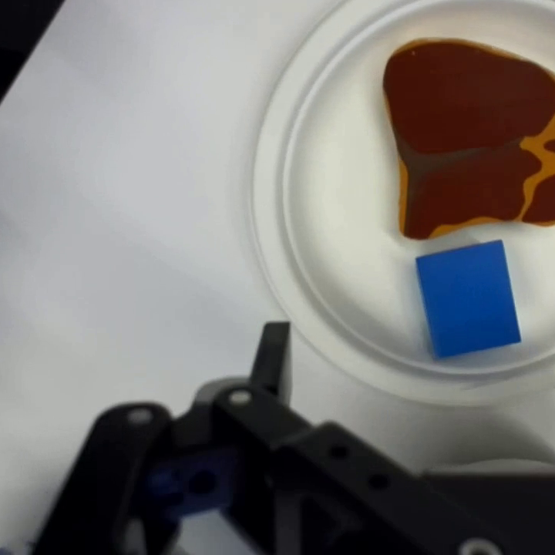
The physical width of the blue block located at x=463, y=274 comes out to 1.2 inches.
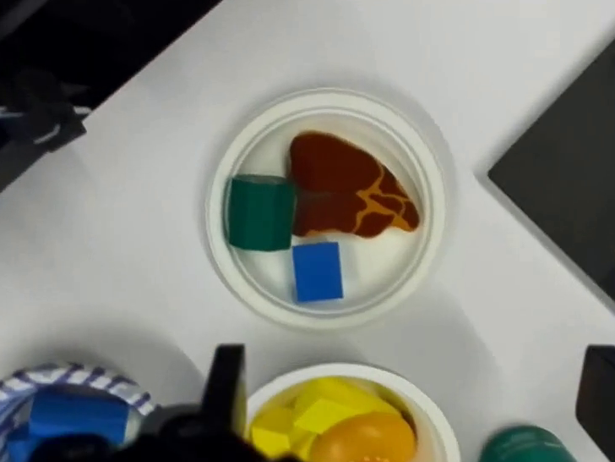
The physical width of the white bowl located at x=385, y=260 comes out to 6.1 inches.
